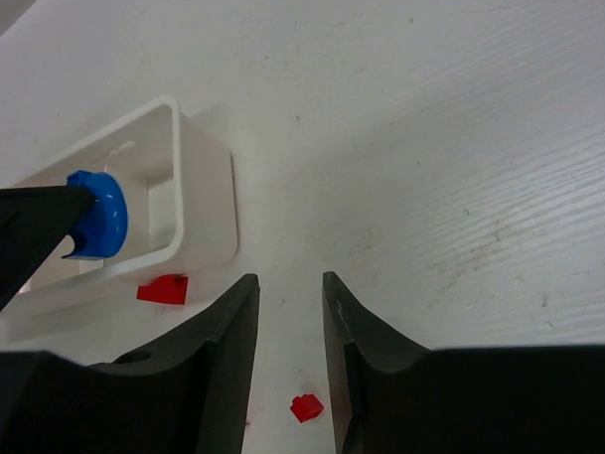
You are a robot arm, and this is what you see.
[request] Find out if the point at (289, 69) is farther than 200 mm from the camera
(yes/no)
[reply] yes
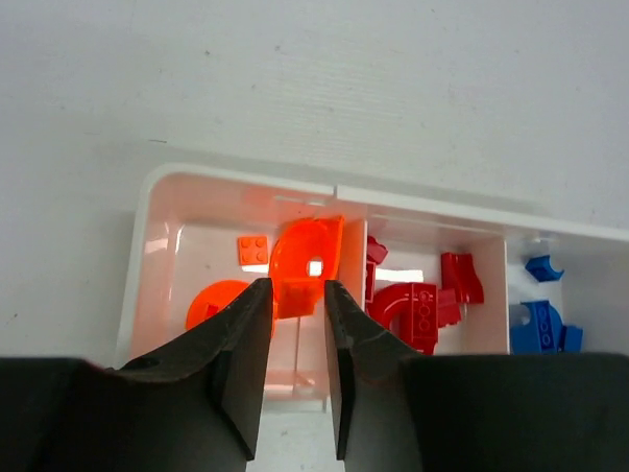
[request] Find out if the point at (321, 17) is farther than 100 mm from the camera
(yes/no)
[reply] yes
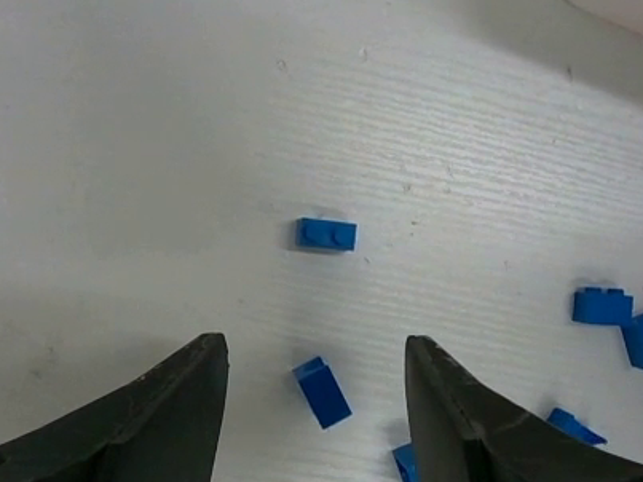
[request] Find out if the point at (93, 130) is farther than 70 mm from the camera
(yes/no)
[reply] yes
